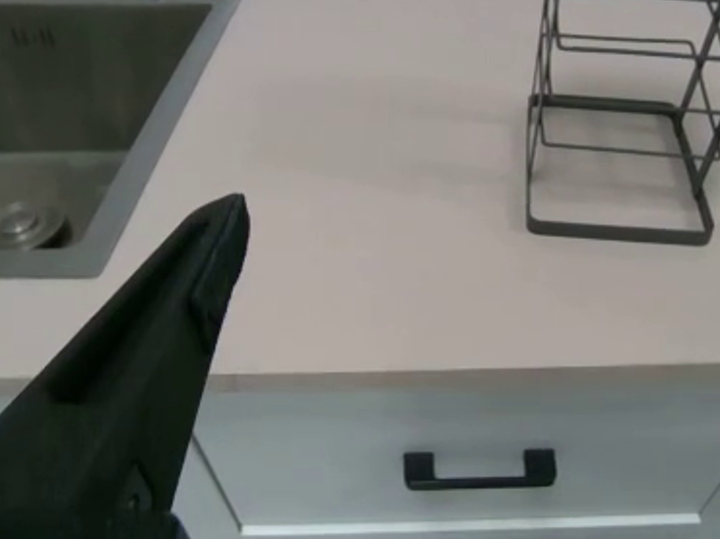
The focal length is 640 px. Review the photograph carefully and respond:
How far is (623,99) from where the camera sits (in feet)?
1.488

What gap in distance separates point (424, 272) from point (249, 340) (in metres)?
0.100

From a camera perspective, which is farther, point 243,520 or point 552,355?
point 243,520

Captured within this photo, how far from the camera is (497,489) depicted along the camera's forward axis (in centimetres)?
43.6

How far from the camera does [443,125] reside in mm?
453

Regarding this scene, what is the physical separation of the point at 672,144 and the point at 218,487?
0.391 meters

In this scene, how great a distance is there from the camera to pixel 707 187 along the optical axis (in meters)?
0.385

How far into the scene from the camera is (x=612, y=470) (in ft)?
1.342

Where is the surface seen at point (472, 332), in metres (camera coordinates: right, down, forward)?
(0.059, 0.032, 0.319)

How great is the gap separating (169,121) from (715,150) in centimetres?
37.4

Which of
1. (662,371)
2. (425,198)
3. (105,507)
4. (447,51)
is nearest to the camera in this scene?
(105,507)

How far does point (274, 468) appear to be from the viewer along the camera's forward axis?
0.414 m

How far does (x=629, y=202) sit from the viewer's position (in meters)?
0.378

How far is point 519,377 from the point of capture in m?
0.299

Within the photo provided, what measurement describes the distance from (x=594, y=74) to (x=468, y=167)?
0.171 meters

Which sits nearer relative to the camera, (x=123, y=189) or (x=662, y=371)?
(x=662, y=371)

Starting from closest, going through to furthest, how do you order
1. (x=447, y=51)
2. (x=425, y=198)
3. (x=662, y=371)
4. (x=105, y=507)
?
(x=105, y=507) < (x=662, y=371) < (x=425, y=198) < (x=447, y=51)

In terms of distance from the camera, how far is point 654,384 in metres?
0.295

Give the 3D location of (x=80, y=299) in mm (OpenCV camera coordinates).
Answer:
(-147, 16, 361)

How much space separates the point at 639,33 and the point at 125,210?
0.458 m

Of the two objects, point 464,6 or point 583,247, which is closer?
point 583,247

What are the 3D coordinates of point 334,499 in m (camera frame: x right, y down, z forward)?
(-0.015, 0.160, 0.450)
